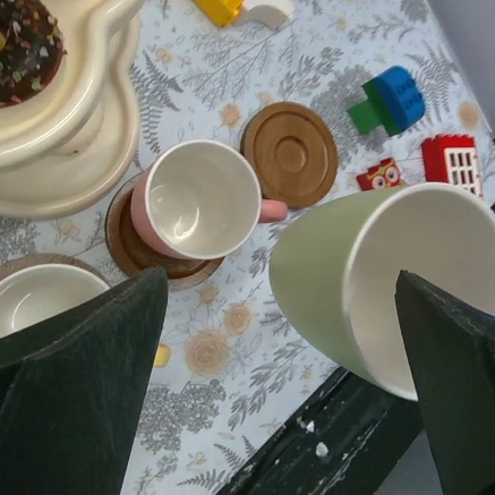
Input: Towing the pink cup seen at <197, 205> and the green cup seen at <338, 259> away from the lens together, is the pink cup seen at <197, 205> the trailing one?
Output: no
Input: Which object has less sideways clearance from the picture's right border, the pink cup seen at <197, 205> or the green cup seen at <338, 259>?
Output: the green cup
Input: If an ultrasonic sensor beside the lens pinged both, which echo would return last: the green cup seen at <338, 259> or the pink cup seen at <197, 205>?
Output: the pink cup
